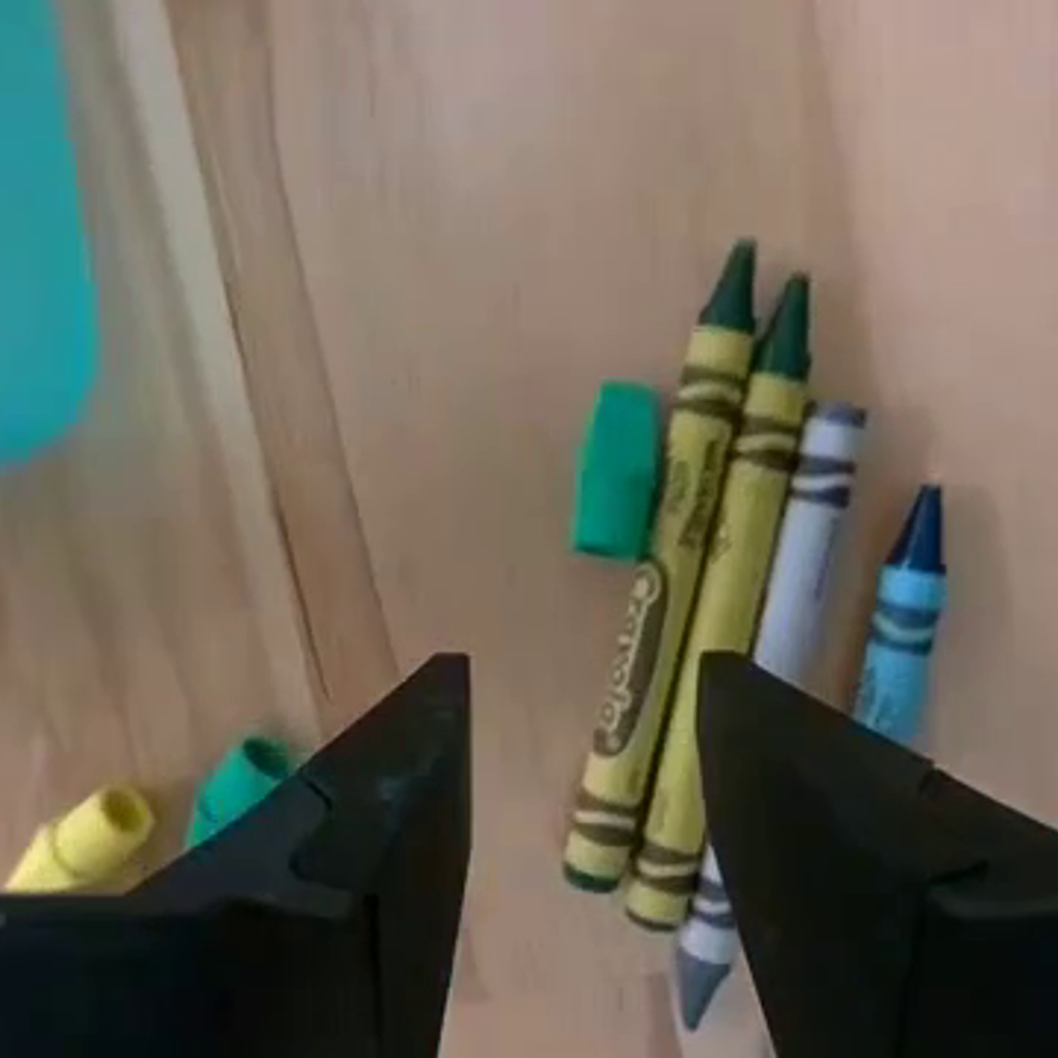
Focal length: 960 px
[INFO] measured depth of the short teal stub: 0.13 metres
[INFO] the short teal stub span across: 0.01 metres
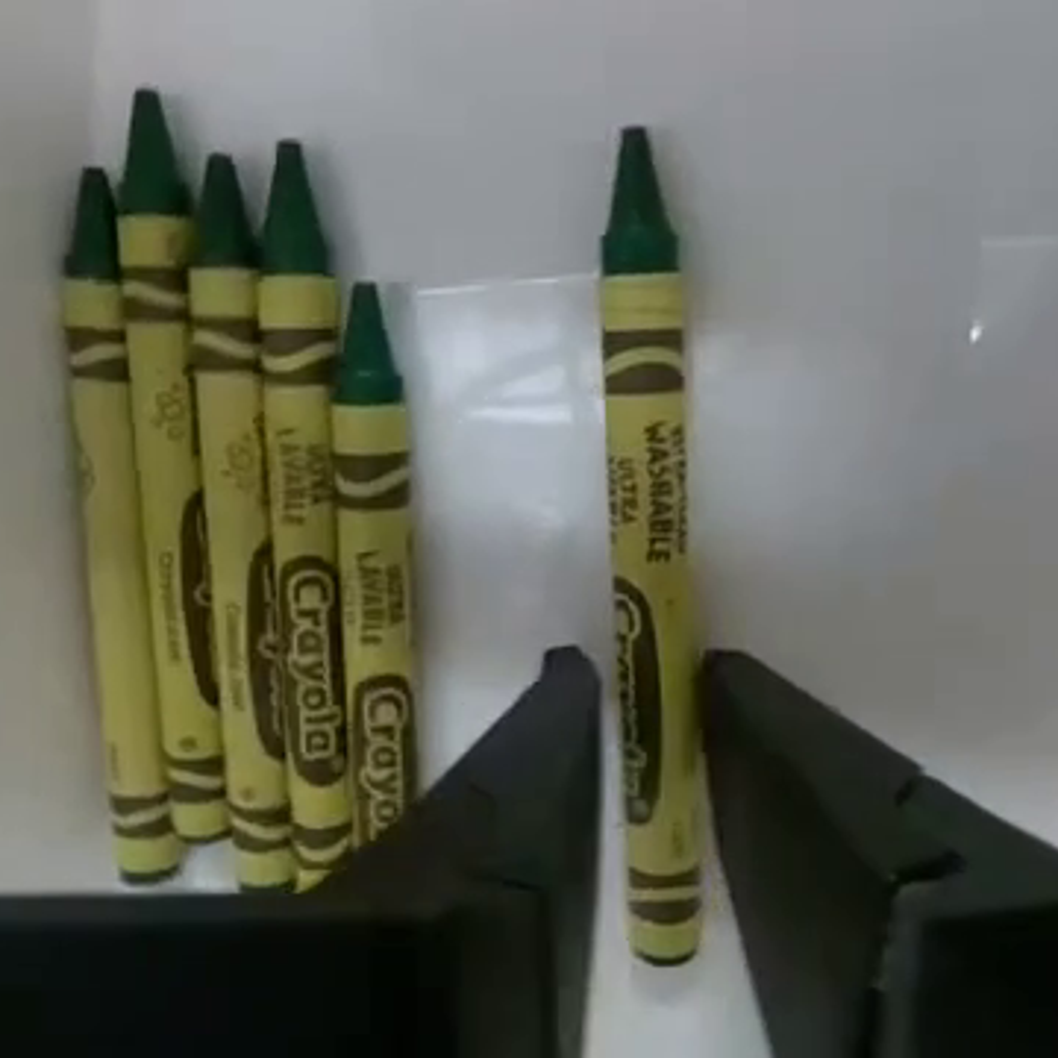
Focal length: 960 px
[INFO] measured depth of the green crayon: 0.10 metres
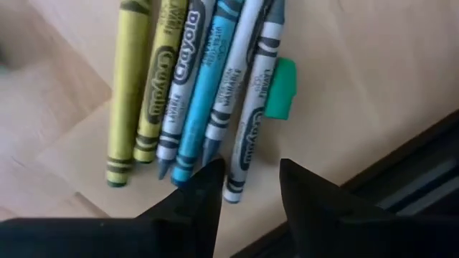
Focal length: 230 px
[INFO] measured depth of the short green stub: 0.10 metres
